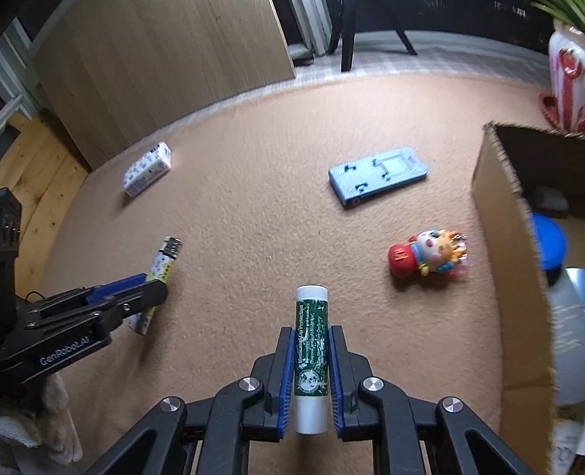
Relative to the camera, the spot at pixel (285, 278) sits at a depth of 18 centimeters.
Relative to the camera, the spot at pixel (450, 315) sits at a depth of 13 centimeters.
Relative to the camera, the spot at pixel (150, 136) sits at a depth of 45 centimeters.
